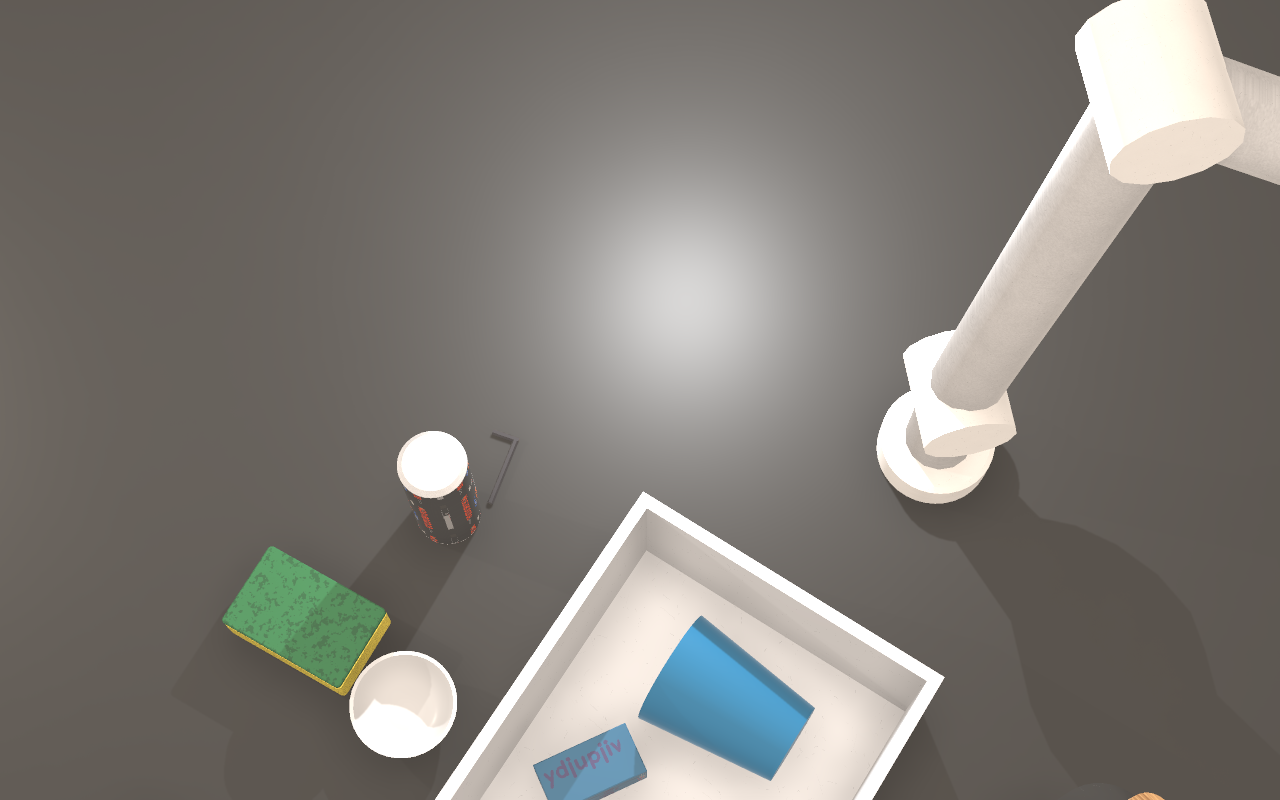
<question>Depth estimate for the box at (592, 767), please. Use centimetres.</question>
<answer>Maybe 137 cm.</answer>
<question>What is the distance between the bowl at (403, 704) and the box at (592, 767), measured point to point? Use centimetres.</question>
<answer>About 16 cm apart.</answer>
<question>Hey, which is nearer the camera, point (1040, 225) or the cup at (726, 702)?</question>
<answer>Looks like point (1040, 225).</answer>
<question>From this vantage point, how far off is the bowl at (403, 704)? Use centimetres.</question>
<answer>I'd say 142 cm.</answer>
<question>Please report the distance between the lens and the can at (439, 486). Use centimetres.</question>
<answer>Roughly 135 cm.</answer>
